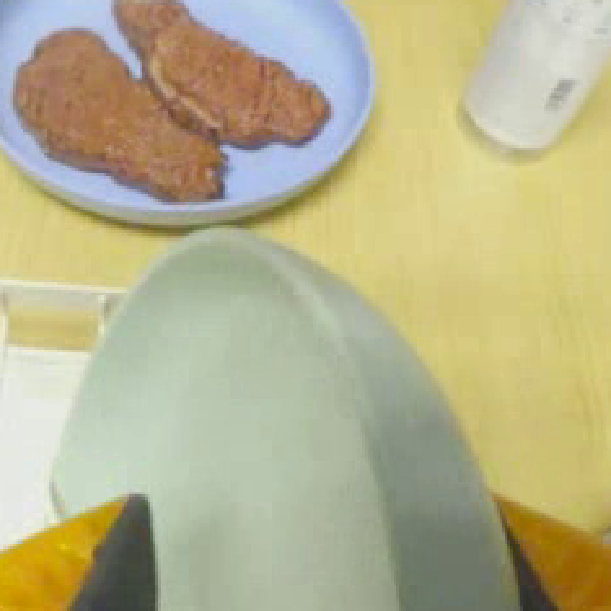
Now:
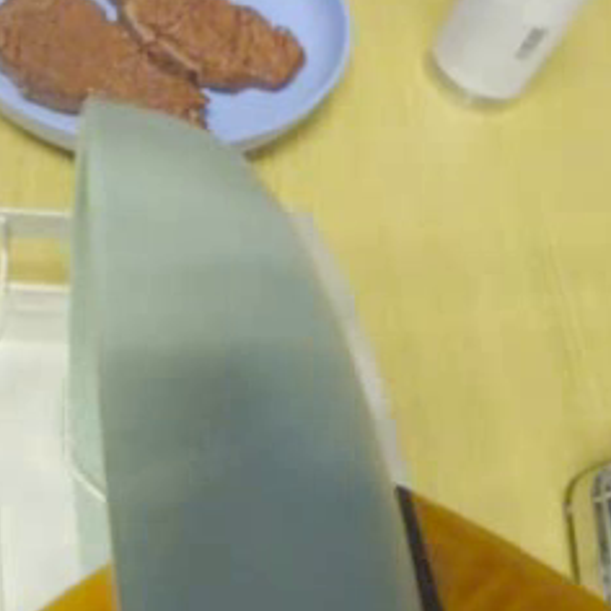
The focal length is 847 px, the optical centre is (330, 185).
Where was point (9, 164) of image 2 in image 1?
[31, 222]
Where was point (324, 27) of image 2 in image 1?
[351, 79]
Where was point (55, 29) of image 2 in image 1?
[78, 87]
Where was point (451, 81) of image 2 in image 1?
[482, 131]
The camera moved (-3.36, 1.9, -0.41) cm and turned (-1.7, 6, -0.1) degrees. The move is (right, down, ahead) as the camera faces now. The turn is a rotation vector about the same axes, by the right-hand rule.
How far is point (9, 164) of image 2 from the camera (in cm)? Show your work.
In image 1: (31, 222)
Lens distortion: too large to triangulate
Estimated depth ≈ 36.1 cm
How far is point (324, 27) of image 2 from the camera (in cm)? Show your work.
In image 1: (351, 79)
Lens distortion: too large to triangulate
Estimated depth ≈ 45.3 cm
